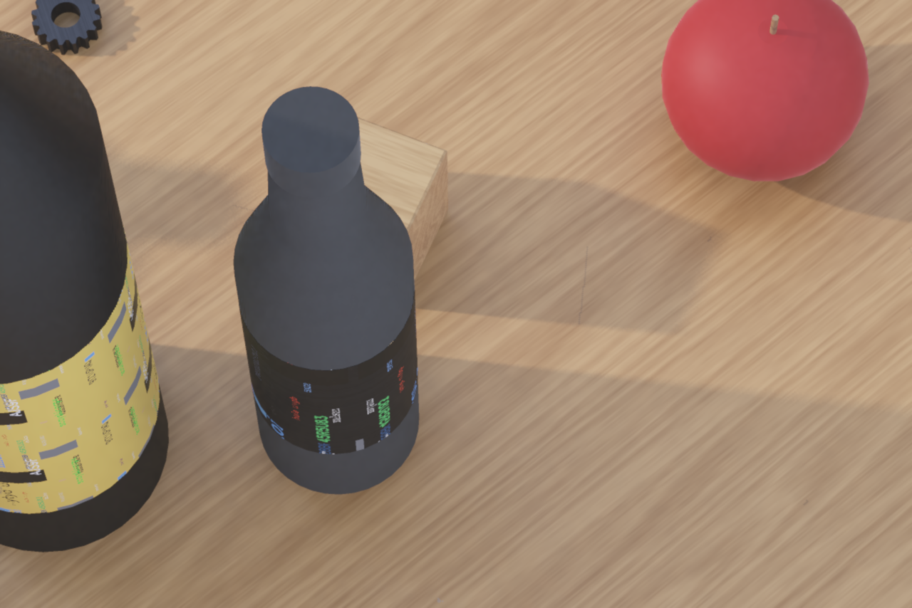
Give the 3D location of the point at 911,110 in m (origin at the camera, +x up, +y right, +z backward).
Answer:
(0.076, 0.178, -1.218)

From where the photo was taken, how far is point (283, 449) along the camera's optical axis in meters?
1.129

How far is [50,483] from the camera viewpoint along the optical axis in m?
1.084

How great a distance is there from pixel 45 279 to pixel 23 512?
0.178 metres

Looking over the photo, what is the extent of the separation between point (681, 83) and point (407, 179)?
10.9cm

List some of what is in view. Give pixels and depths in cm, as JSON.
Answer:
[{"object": "bottle", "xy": [327, 304], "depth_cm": 101.4}]

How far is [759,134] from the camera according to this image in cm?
115.2

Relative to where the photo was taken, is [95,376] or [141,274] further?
[141,274]

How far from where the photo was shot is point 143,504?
45.27 inches

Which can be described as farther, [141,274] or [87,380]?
[141,274]

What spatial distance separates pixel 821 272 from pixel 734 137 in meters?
0.070

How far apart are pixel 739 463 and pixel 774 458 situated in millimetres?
13

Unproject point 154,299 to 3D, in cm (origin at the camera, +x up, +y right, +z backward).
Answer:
(0.2, -11.4, -118.5)

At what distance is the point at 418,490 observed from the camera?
115.2 centimetres

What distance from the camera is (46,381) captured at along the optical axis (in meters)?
1.010

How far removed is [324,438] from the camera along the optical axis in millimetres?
1103

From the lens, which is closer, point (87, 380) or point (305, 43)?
point (87, 380)

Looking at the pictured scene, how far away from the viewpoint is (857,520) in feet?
3.763
